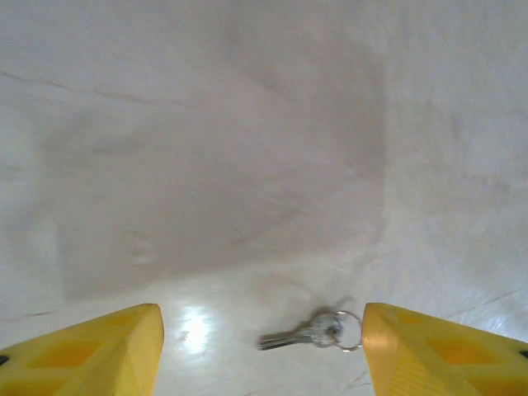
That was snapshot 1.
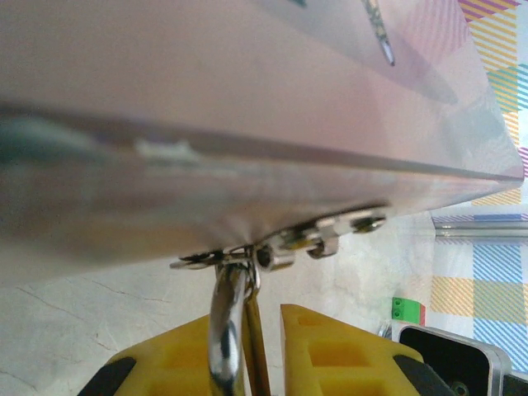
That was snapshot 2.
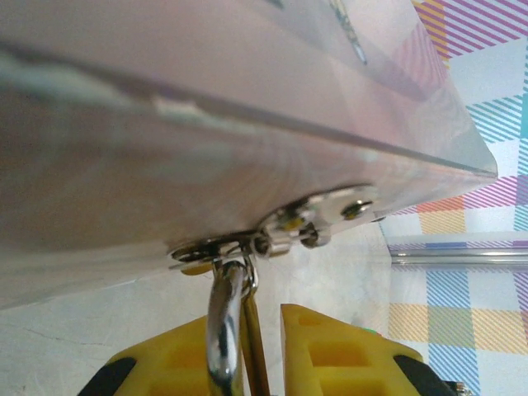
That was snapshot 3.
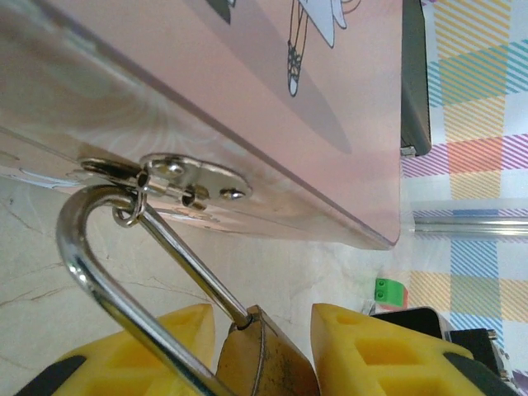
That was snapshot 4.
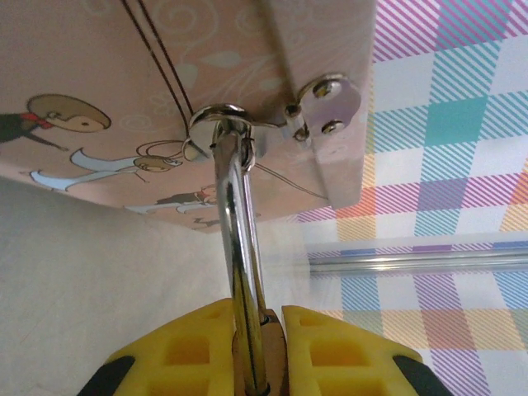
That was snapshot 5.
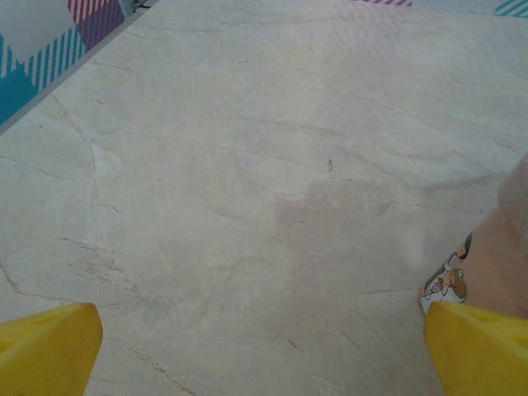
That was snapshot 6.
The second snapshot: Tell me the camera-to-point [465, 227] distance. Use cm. 78.2 cm.
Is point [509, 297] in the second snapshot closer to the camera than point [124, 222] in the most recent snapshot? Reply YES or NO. NO.
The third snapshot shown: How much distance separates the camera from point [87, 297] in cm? 15.5 cm.
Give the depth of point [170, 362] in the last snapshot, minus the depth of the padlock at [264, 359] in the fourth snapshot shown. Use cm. 5.8 cm.
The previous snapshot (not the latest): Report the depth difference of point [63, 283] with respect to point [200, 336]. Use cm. 4.8 cm.
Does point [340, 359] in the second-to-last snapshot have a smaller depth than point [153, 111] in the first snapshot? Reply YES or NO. YES.
